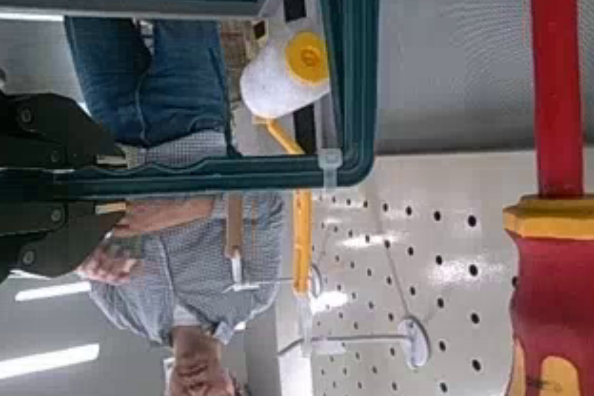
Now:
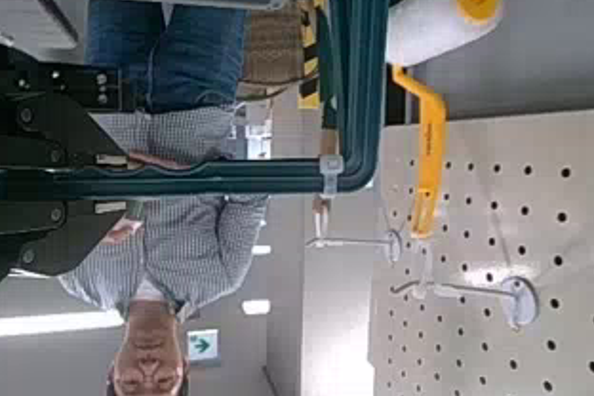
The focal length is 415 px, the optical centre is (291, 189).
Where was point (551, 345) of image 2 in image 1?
[443, 387]
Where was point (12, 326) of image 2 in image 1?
out of view
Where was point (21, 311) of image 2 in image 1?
out of view
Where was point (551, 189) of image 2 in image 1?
[427, 231]
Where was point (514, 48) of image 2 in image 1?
[396, 83]
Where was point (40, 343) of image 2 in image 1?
[7, 391]
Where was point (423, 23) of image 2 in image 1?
[267, 85]
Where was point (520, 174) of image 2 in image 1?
[403, 214]
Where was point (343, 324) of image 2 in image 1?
hidden
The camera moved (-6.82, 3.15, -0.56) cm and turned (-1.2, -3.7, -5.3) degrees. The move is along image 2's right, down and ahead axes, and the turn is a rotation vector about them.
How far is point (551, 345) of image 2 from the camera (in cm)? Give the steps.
Same point in image 1: (443, 387)
Lens distortion: small
Corrected for the turn = (443, 387) rotated by (1.2, 3.7, 5.3) degrees = (453, 396)
Parallax in x = 453 − 551 = -98 px
Pixels from centre = 453 − 291 = 162 px
Depth = (focal length × move right − pixels from centre × move ahead) ÷ parallax = (415 × (-6.82) − 162 × (-0.56)) ÷ (-98) = (-2830.3 − (-90.72)) ÷ (-98) = -2739.58 ÷ (-98) = 28.0 cm
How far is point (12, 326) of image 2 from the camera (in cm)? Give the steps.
Same point in image 1: out of view, so can't triangulate
Depth by eye ≈ 321.8 cm
